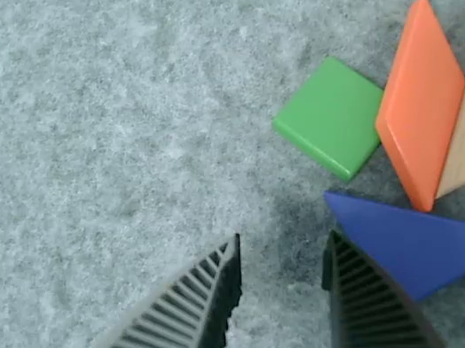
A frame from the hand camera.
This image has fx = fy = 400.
Judging by the image, how wide do you think the green square located at (333, 118) is? Measure in cm. A rough figure will do.
3cm
Any idea how far the dark blue triangle located at (419, 241) is from the green square located at (333, 118)? Measure in cm. A rough figure will do.
5cm
What distance is the green square located at (333, 118) from the camera at? Measure in cm. A rough figure will do.
13cm
